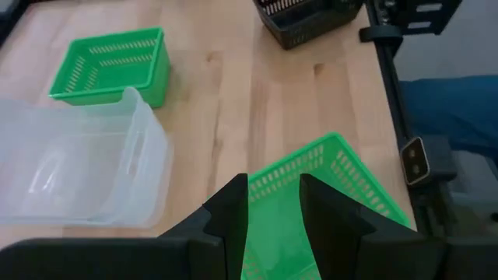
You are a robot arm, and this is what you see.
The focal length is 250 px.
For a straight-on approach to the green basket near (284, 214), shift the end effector 0.027 meters to the right and 0.121 meters down.
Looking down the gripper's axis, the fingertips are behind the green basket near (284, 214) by 0.147 meters.
